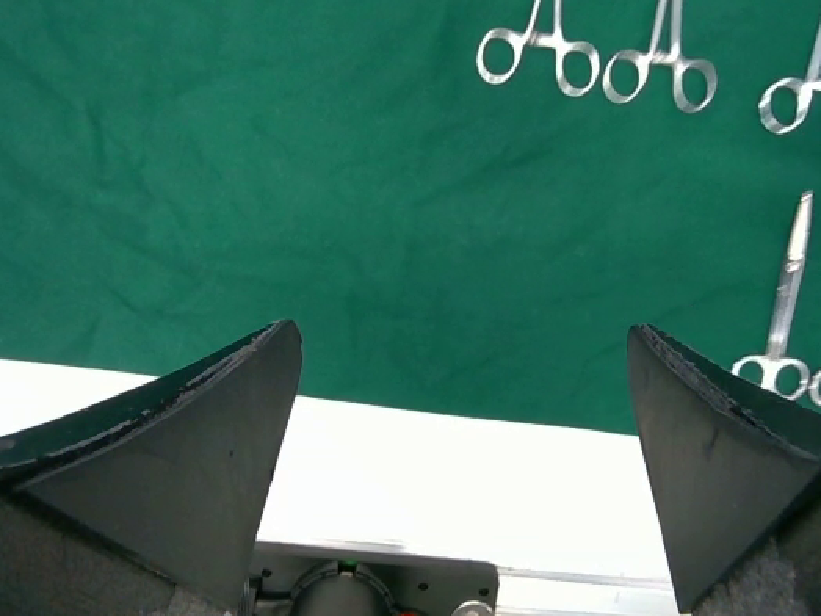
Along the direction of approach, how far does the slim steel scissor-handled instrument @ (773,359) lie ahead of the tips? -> 5.0 inches
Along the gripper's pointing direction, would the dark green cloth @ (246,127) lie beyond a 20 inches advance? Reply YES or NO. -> NO
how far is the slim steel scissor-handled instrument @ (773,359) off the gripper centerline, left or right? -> Right: 7.5 inches
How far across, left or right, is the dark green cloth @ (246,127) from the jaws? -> Left: 5.3 inches
